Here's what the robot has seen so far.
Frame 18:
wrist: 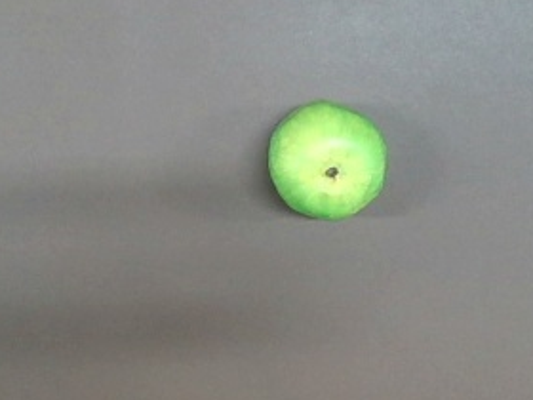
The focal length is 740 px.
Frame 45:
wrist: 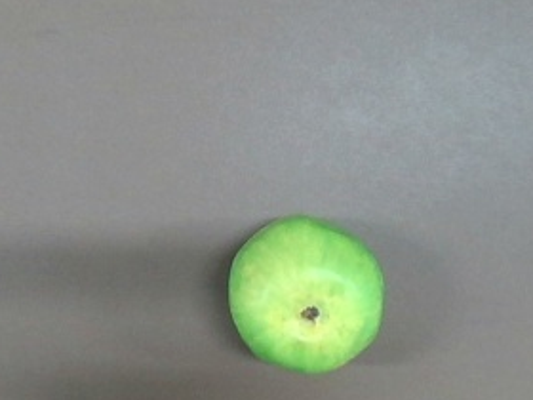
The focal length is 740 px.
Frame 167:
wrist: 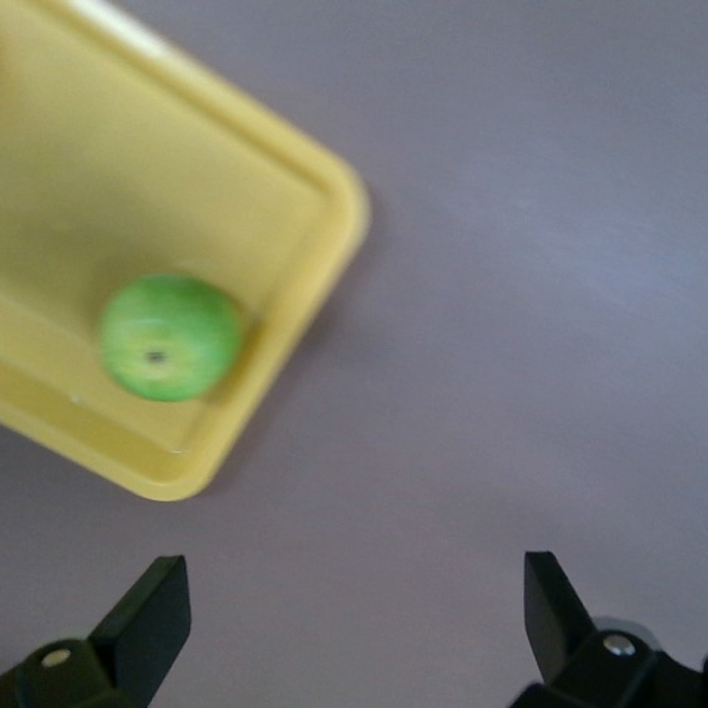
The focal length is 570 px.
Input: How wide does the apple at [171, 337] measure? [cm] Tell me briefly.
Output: To fit around the apple at [171, 337], the fingers should spread 7.8 centimetres.
